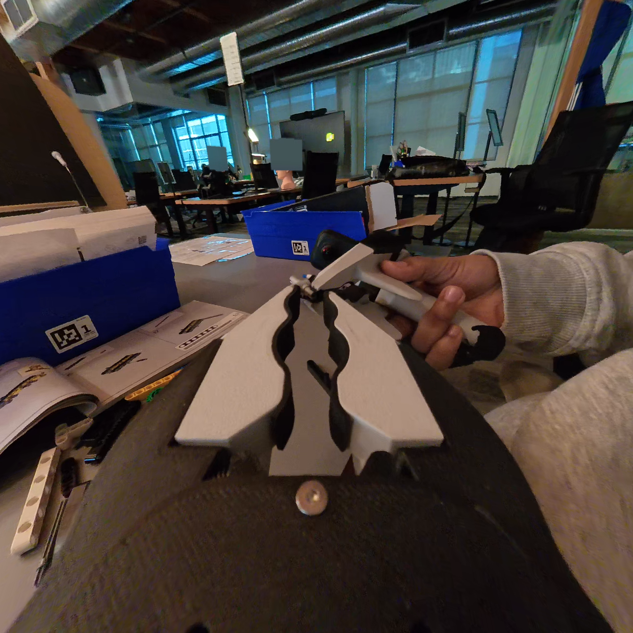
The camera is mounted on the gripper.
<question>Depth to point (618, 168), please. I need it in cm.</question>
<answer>around 313.6 centimeters</answer>
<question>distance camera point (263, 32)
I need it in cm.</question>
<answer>around 410.0 centimeters</answer>
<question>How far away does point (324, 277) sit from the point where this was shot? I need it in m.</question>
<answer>around 0.154 meters</answer>
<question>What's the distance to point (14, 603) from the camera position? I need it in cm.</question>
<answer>around 12.7 centimeters</answer>
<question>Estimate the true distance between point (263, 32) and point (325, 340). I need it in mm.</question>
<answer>around 5875 millimeters</answer>
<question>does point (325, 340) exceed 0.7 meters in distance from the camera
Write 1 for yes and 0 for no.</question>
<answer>0</answer>
